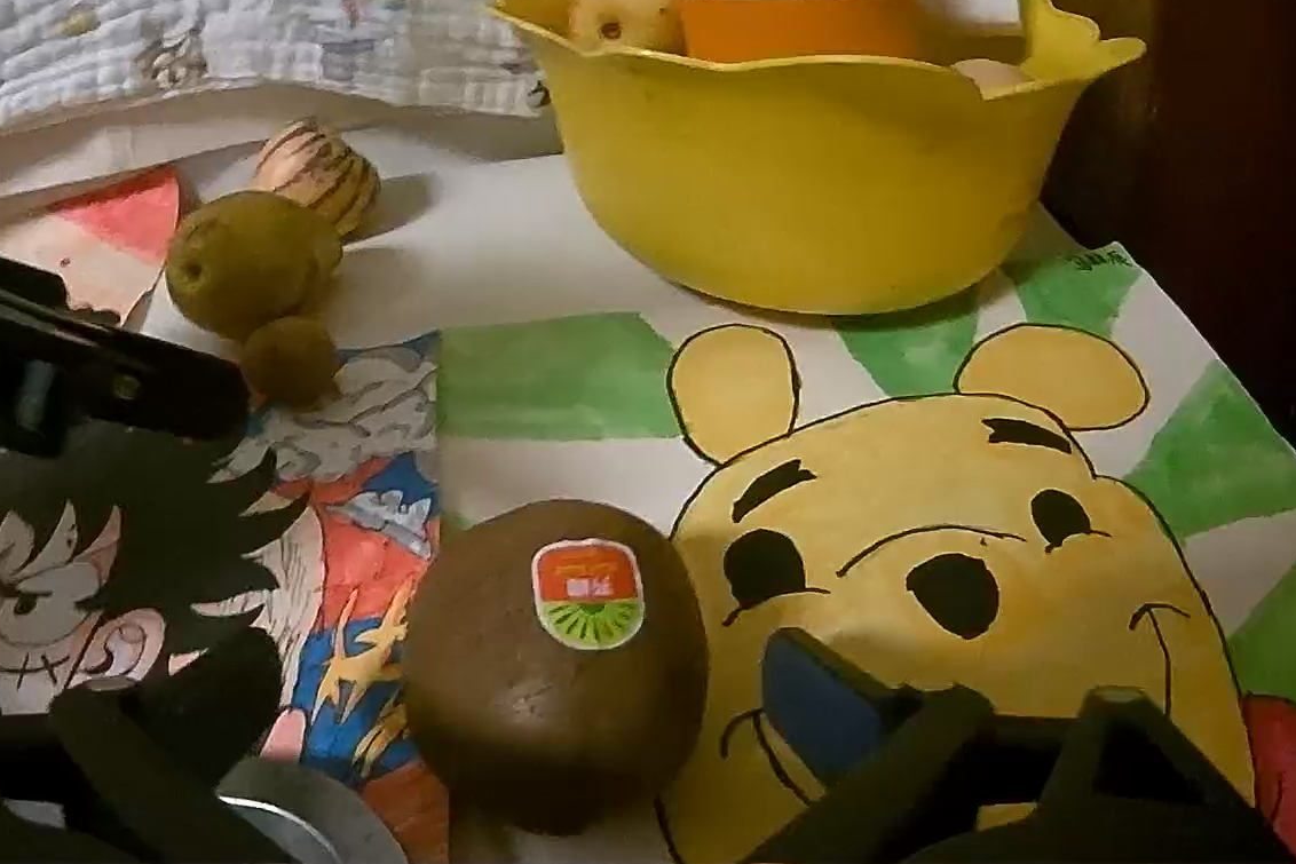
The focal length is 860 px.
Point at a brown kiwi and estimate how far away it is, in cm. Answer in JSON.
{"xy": [554, 681], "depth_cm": 13.1}
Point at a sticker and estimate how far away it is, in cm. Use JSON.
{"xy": [585, 583], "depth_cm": 13.8}
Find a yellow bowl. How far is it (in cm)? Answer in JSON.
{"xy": [783, 184], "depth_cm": 21.5}
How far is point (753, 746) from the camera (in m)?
0.160
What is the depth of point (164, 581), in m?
0.212
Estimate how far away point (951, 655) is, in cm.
16.9
